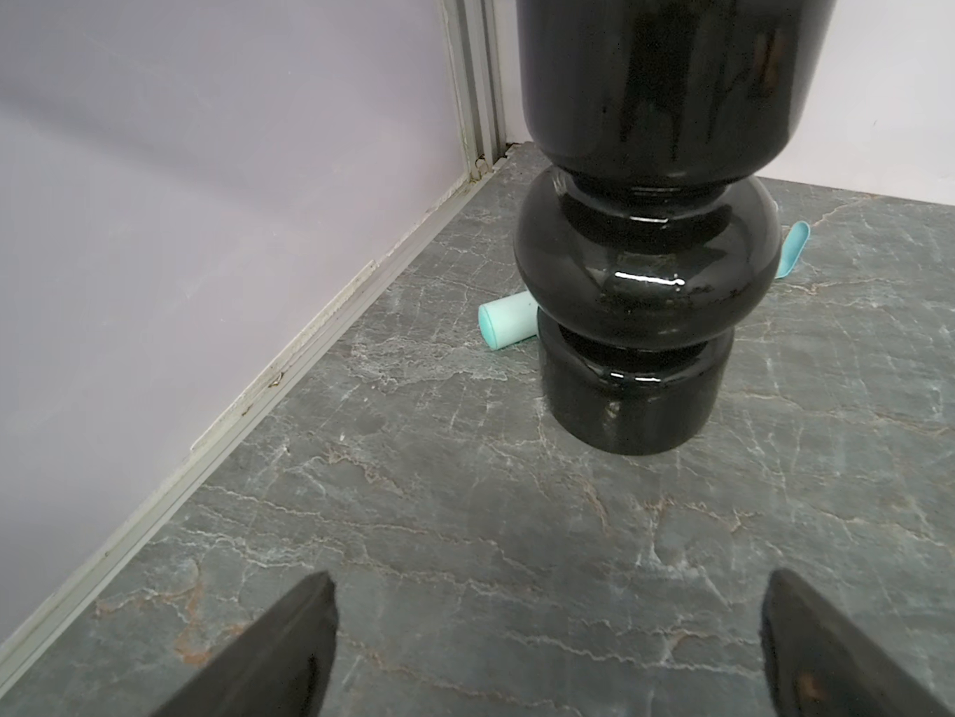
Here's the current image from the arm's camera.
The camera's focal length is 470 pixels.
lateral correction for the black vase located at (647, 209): 36 mm to the right
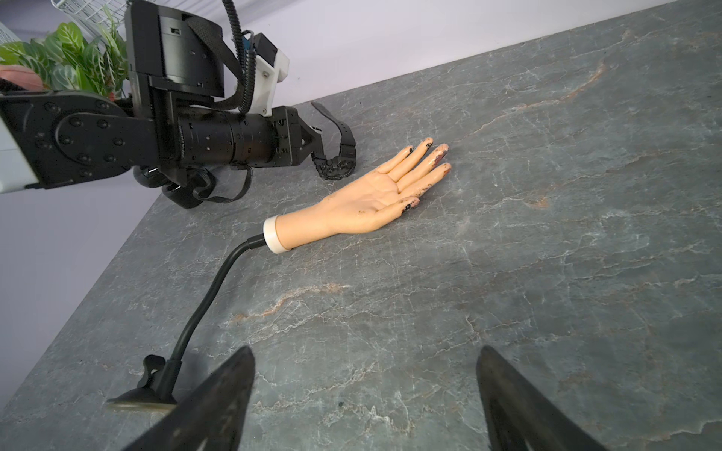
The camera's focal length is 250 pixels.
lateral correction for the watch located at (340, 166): 38 mm to the left
